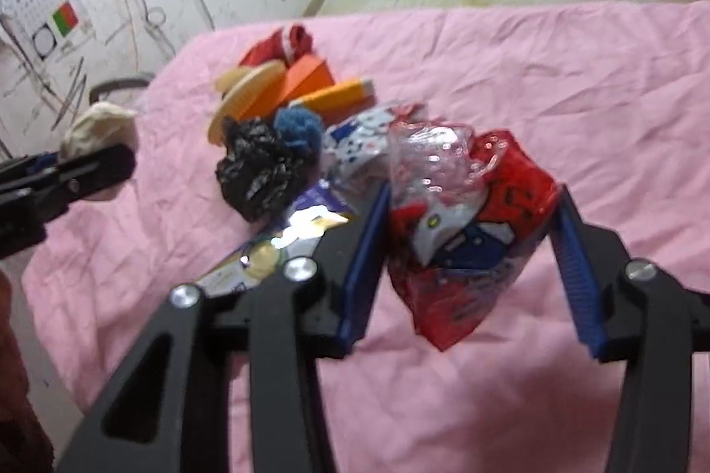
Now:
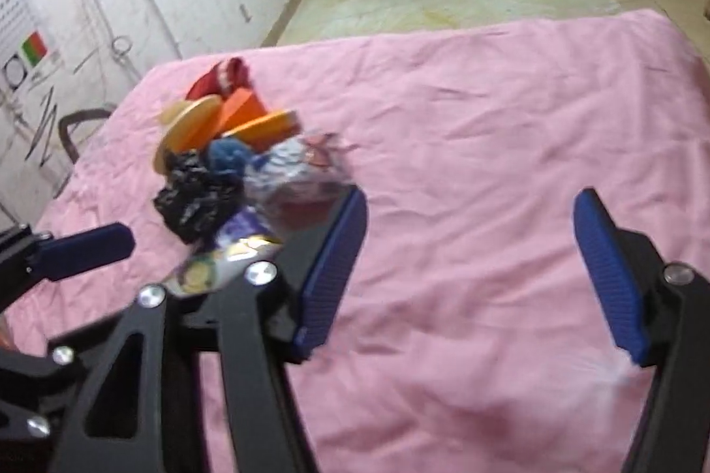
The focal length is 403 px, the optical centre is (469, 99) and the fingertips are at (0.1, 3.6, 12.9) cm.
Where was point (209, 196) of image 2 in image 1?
[279, 168]
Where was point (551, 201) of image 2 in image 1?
[654, 182]
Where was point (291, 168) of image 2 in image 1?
[380, 139]
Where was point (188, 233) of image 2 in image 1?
[254, 210]
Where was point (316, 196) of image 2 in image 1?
[402, 171]
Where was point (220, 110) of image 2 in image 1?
[285, 78]
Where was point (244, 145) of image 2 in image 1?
[315, 115]
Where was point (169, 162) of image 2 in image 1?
[231, 131]
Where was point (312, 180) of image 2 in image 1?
[400, 153]
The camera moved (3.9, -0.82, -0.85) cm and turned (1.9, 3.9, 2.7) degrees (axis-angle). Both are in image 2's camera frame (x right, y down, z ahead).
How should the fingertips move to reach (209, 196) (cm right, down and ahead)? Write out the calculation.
Match in image 1: (279, 168)
Lens distortion: too large to triangulate
Estimated depth ≈ 19.2 cm
Right of the camera ≈ -15.0 cm
Down from the camera ≈ 5.6 cm
Offset = (right, down, depth) − fingertips = (-15.0, 5.6, 19.2) − (0.1, 3.6, 12.9) = (-15.1, 2.0, 6.3) cm
Between the fingers? no
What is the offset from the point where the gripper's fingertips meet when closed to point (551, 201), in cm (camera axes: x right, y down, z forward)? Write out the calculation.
Match in image 1: (654, 182)
Lens distortion: too large to triangulate
Estimated depth ≈ 18.7 cm
Right of the camera ≈ 3.9 cm
Down from the camera ≈ 4.9 cm
Offset = (right, down, depth) − fingertips = (3.9, 4.9, 18.7) − (0.1, 3.6, 12.9) = (3.8, 1.3, 5.8) cm
Between the fingers? no
